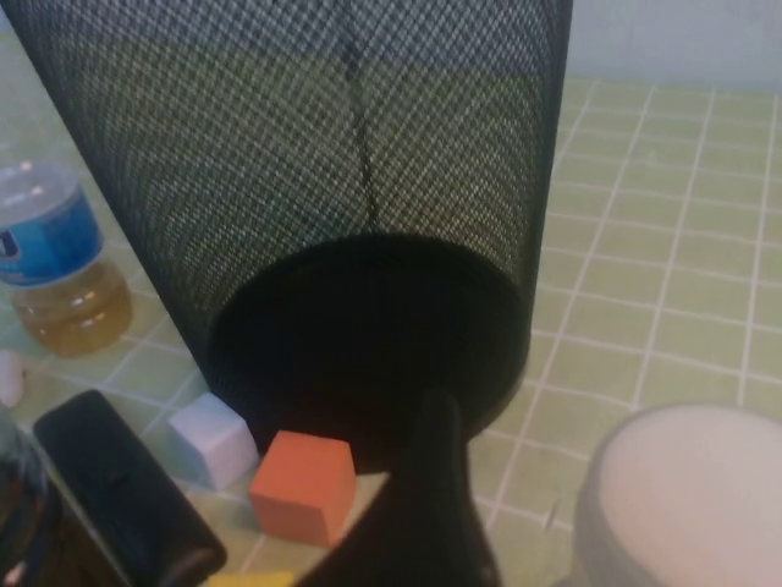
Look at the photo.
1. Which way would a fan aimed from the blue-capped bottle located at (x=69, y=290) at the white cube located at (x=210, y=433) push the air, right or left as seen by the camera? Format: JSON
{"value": "right"}
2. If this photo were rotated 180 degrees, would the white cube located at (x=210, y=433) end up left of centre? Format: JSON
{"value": "no"}
